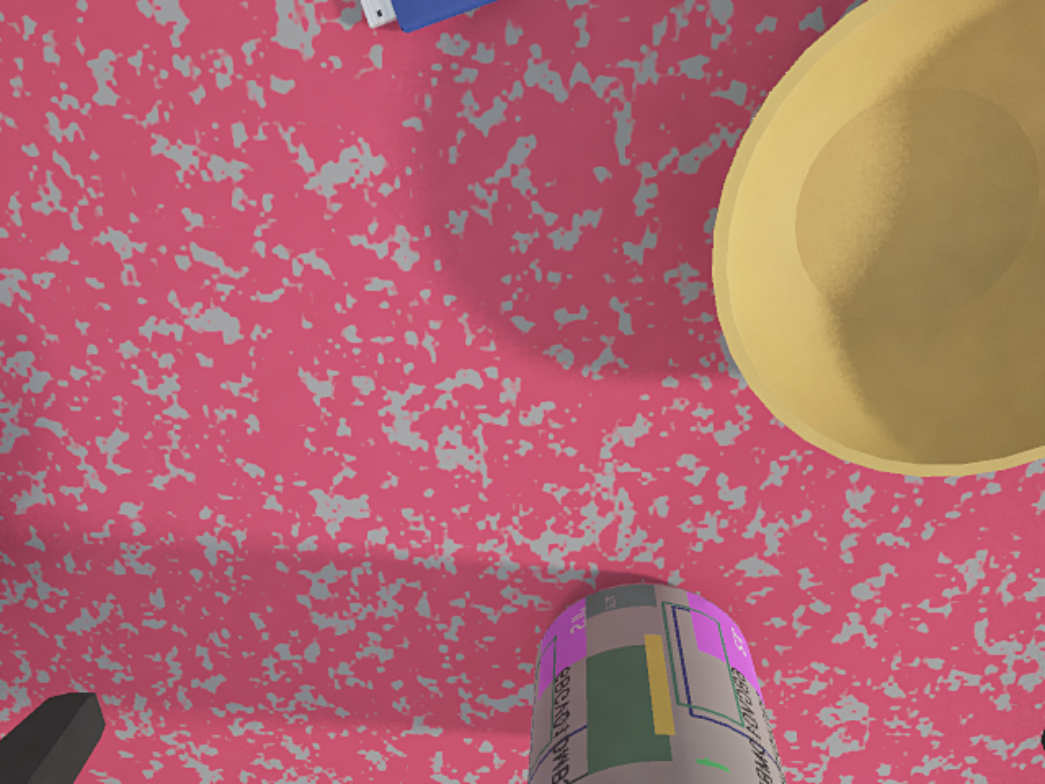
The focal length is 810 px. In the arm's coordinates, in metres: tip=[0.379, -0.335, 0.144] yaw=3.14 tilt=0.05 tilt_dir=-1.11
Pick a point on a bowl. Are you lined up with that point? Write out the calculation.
Bowl: pixel (897, 239)
Going straight down, the gripper lands at: (570, 341)
Error right in the picture ≈ 0.078 m
Error up in the picture ≈ 0.027 m
Picture right, in the arm's axes = (cos(yaw), sin(yaw)) = (cos(3.14), sin(3.14)) = (-1.000, 0.002)
Picture up, in the arm's axes = (-sin(yaw), cos(yaw)) = (-0.002, -1.000)
Move = error right * picture right + error up * picture up = 0.078 * (-1.000, 0.002) + 0.027 * (-0.002, -1.000) = (-0.078, -0.027) m
Goal = tip + move = (0.379, -0.335) + (-0.078, -0.027) = (0.301, -0.362) m
Length of the move = sqrt((-0.078)^2 + (-0.027)^2) = 0.083 m
Lined up (within 0.02 m)? 0.083 >= 0.02, so no
